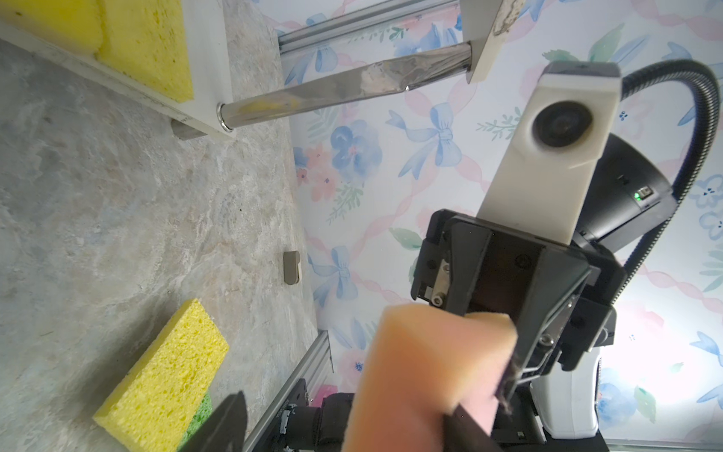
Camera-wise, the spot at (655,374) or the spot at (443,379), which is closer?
The spot at (443,379).
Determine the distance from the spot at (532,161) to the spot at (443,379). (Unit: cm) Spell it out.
Twelve centimetres.
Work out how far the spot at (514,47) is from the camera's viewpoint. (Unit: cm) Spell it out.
Seventy centimetres.
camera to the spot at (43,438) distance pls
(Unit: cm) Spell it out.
Eighteen centimetres.
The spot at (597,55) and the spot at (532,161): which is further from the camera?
The spot at (597,55).
